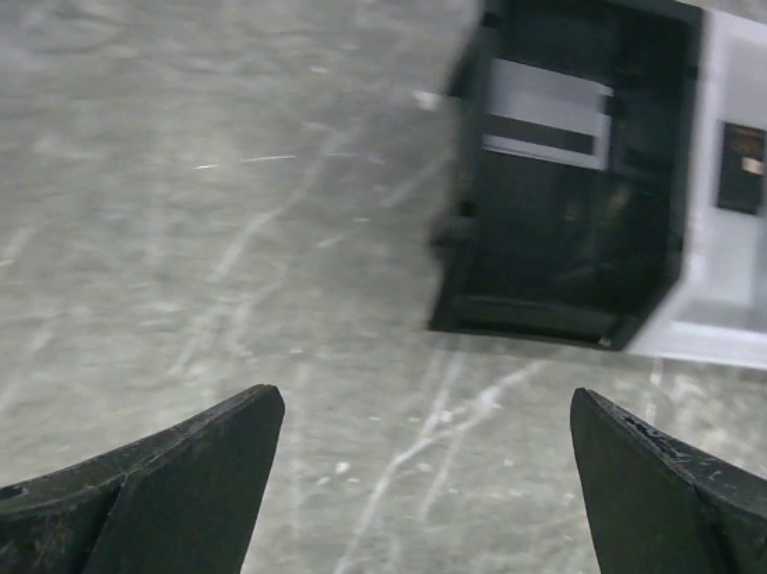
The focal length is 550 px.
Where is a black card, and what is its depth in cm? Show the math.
Location: (741, 168)
Opposite edges: (738, 211), (747, 126)
Size in the image = sqrt((747 - 738)^2 + (211 - 126)^2) = 85 px
Physical size ≈ 5.8 cm
Distance from the camera = focal length * physical size / size in the image = 550 * 5.8 / 85 = 37.5 cm
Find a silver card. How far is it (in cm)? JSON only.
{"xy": [545, 112], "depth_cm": 33.6}
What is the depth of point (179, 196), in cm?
29.5
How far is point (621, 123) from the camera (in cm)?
34.0
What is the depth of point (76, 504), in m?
0.073
